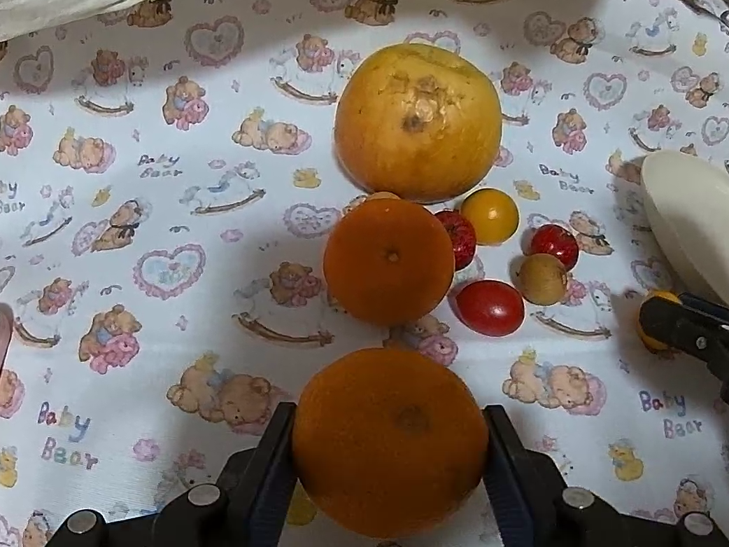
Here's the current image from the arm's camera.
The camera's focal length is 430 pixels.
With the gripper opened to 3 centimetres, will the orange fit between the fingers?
no
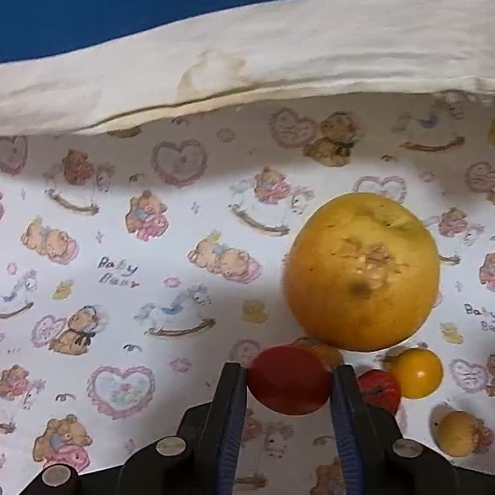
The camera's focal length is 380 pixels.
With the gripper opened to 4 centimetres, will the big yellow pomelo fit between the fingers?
no
